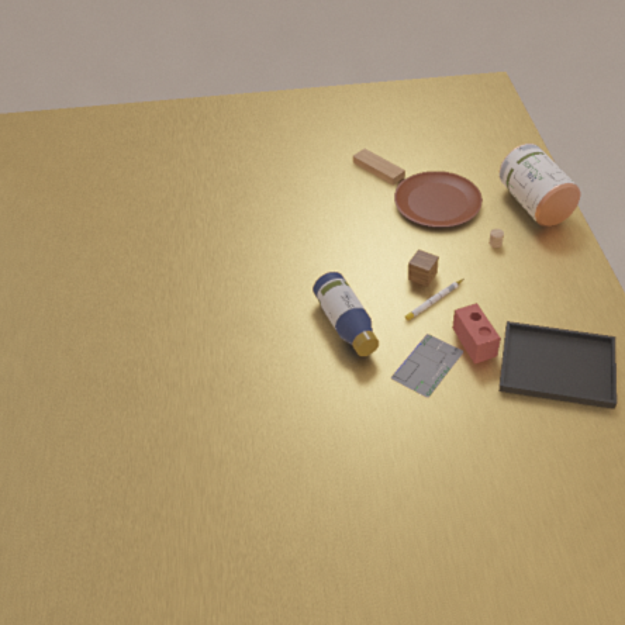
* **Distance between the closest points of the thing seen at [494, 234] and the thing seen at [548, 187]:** 5.2 centimetres
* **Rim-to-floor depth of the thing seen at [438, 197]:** 0.7 centimetres
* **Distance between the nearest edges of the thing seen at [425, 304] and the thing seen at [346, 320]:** 5.0 centimetres
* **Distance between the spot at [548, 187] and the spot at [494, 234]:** 9.7 centimetres
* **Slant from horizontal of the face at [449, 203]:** 0 deg
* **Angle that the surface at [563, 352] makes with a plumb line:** 90 deg
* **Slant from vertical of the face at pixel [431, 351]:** 90 deg
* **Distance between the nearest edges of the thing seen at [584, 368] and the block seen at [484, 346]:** 0.6 centimetres
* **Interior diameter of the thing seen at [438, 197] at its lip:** 12.5 centimetres
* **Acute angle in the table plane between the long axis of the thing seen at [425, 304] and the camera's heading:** 55 deg
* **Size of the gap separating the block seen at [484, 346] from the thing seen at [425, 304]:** 4.4 centimetres
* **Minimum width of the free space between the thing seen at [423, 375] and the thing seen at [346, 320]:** 3.4 centimetres
